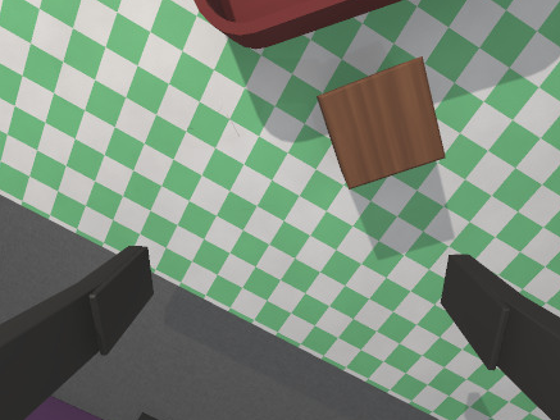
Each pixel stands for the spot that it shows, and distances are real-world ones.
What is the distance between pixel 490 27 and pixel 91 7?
0.815ft

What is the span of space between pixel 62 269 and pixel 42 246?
9.9cm

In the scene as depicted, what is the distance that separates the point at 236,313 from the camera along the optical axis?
0.892 ft

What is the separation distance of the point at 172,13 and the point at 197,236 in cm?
15.5

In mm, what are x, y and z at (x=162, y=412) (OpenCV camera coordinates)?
(-477, 824, 1314)

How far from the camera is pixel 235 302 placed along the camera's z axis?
0.881 ft

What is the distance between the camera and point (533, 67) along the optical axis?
189 millimetres

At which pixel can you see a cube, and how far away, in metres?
[383,123], 0.159 metres

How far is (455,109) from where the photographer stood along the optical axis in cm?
20.1

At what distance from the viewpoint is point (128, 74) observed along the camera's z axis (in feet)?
0.696

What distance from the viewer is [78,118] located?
0.740 feet

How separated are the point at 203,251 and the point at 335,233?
4.15 inches

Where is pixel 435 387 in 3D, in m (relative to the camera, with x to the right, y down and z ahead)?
(0.137, 0.157, 0.281)

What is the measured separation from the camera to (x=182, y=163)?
230mm

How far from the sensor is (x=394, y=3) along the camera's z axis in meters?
0.183

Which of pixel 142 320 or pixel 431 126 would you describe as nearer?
pixel 431 126
